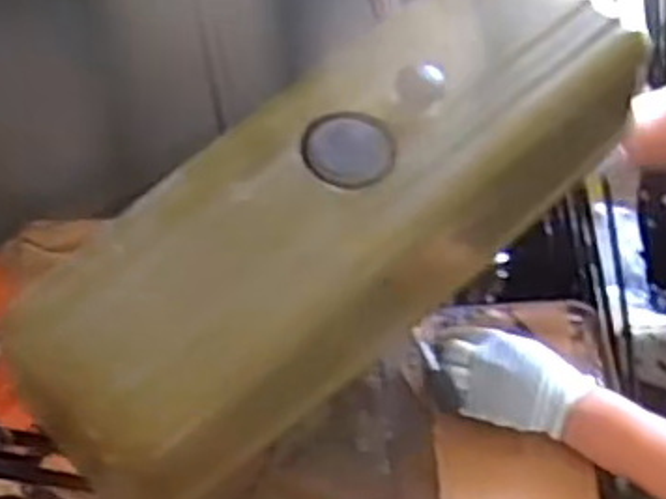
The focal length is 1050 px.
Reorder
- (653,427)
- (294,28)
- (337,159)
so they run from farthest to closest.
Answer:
(294,28)
(653,427)
(337,159)

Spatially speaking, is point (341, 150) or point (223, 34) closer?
point (341, 150)

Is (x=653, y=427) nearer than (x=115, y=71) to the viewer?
Yes

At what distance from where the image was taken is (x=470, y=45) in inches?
26.37

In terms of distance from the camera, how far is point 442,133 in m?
0.65

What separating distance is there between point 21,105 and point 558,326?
2.332 ft

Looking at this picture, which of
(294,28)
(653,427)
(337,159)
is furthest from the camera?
(294,28)

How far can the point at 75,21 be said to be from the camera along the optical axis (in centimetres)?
126.1

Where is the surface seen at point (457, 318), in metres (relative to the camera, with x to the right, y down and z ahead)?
(0.122, 0.068, 1.034)

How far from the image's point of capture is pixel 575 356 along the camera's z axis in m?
1.03

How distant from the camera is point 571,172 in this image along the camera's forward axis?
75.8 centimetres

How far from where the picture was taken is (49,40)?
4.152 ft

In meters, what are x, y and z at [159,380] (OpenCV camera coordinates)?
(-0.096, 0.072, 0.575)

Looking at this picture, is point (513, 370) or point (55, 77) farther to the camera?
point (55, 77)

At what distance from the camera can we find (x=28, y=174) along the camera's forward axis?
1.37 metres

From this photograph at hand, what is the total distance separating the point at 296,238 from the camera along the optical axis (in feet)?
1.96

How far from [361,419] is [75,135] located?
0.61m

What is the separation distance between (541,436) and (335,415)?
0.19m

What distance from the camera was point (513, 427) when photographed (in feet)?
3.10

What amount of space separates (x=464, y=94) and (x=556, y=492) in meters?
0.45

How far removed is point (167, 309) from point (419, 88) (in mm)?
213

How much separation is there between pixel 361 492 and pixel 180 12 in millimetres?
630

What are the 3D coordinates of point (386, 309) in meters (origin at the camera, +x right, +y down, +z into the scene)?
(0.033, 0.038, 0.659)
